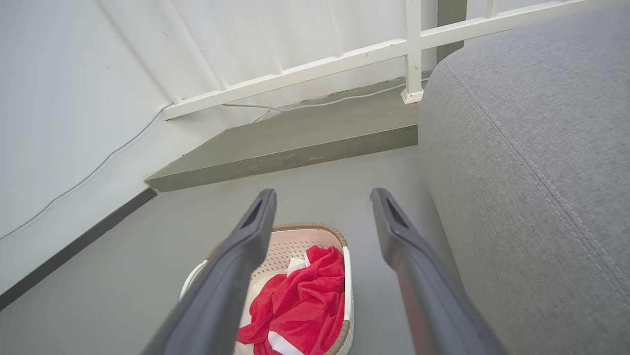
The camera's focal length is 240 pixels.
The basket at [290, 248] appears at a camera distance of 50.5 cm.
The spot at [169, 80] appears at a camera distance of 81.0 cm.
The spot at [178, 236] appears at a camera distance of 74.3 cm.
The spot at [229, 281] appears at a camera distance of 6.7 cm.
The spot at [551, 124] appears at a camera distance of 21.3 cm.
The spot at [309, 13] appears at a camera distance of 83.4 cm.
